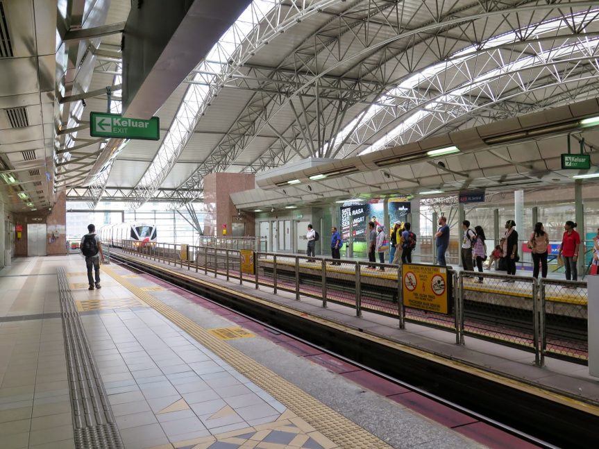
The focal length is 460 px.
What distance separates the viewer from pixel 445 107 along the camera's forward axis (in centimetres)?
3312

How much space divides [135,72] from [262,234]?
2418 cm

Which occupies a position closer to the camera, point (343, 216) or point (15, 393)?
point (15, 393)

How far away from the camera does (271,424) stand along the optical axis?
374 cm

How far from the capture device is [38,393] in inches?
180

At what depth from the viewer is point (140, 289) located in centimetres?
1270

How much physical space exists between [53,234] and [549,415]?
36132 mm

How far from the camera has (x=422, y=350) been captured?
583 cm

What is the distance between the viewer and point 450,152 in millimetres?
10172

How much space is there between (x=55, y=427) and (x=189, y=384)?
1.35 m

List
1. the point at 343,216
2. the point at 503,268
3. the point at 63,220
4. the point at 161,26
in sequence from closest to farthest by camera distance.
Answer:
1. the point at 161,26
2. the point at 503,268
3. the point at 343,216
4. the point at 63,220

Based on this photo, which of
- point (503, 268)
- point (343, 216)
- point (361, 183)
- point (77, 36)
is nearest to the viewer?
point (77, 36)

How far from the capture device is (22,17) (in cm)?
334

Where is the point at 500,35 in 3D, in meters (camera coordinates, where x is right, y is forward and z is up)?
(8.68, 20.08, 8.17)

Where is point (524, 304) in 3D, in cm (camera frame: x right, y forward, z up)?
(270, 556, -96)

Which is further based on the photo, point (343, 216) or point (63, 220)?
point (63, 220)

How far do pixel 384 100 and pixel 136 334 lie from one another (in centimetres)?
2570

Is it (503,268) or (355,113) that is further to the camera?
(355,113)

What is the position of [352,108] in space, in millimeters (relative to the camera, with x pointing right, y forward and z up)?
(3507, 30844, 7706)

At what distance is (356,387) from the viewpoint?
15.8 ft

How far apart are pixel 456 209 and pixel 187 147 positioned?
23.1 m

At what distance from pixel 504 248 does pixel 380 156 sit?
3.74 m

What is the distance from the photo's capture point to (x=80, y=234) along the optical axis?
190ft
